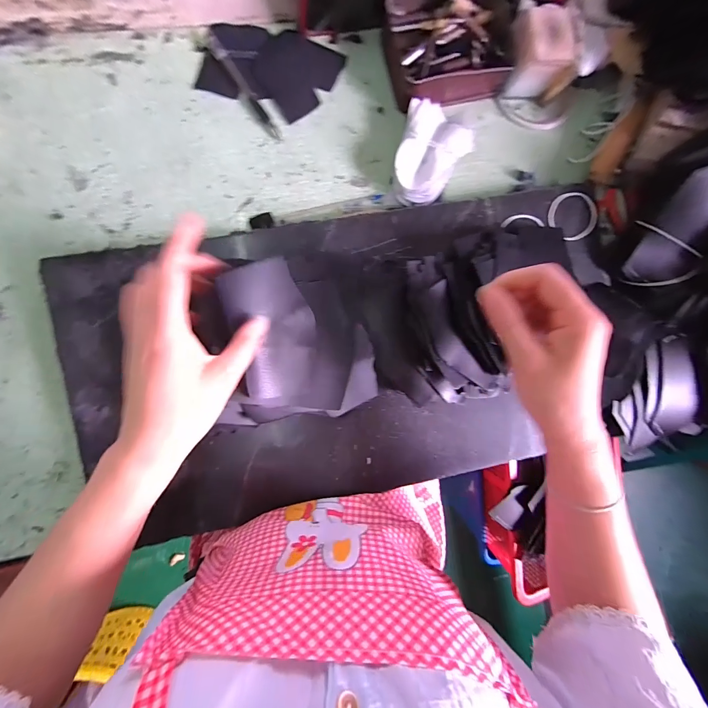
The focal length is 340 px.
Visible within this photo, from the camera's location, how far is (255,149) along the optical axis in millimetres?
377

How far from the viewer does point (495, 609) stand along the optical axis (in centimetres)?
99.4

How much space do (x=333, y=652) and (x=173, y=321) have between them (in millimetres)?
208

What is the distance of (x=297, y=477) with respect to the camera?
35.9 cm

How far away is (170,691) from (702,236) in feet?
1.940

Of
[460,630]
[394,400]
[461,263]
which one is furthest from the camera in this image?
[394,400]

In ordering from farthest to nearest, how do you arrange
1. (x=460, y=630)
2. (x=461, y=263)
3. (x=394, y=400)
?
(x=394, y=400) → (x=461, y=263) → (x=460, y=630)

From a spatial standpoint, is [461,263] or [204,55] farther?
[204,55]

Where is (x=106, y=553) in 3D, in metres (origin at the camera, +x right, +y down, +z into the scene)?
(-0.153, 0.124, 0.212)

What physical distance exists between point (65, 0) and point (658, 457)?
1677 millimetres

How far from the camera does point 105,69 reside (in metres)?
0.361

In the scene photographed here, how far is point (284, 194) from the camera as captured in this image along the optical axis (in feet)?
1.253

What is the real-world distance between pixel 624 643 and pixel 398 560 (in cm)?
15.8

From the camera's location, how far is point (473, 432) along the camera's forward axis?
1.263 feet

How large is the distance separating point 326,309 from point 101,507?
0.218 m

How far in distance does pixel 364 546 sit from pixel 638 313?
37.5 centimetres

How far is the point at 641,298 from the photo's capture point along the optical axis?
1.304 ft

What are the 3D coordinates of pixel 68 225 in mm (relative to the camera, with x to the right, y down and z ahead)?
(-296, -133, 355)

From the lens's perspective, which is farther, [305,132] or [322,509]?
[305,132]

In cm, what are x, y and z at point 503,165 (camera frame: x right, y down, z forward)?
(17.9, -22.6, 41.0)

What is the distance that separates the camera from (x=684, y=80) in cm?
35.6

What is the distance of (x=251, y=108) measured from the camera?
1.232ft

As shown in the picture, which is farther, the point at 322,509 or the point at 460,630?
the point at 322,509
